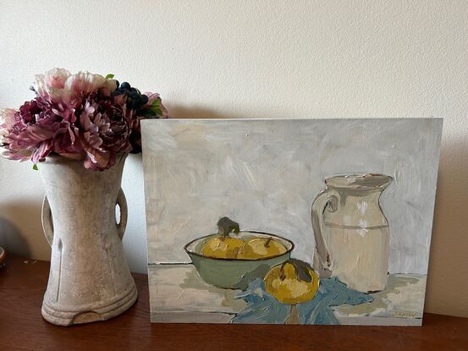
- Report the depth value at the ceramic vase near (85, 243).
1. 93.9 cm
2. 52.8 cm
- 1. 93.9 cm
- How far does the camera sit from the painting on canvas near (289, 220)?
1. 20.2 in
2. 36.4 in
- 2. 36.4 in
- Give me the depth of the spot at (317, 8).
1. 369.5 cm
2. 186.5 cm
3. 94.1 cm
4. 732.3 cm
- 3. 94.1 cm
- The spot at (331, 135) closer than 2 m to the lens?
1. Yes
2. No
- 1. Yes
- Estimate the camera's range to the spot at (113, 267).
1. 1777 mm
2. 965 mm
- 2. 965 mm
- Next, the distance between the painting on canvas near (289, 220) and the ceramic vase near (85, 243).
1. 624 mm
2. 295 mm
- 2. 295 mm
